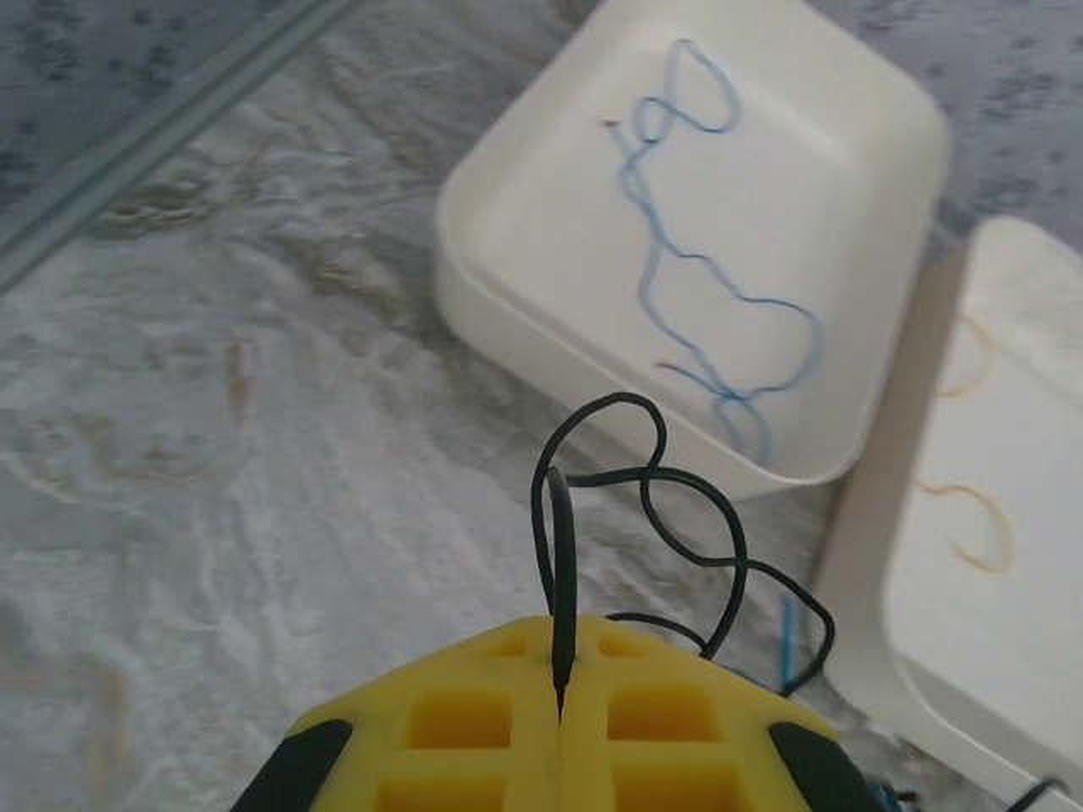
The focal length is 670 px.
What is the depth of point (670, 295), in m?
0.44
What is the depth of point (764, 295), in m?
0.47
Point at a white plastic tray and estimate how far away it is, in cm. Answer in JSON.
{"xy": [960, 655], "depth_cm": 40.8}
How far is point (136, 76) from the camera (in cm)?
41.2
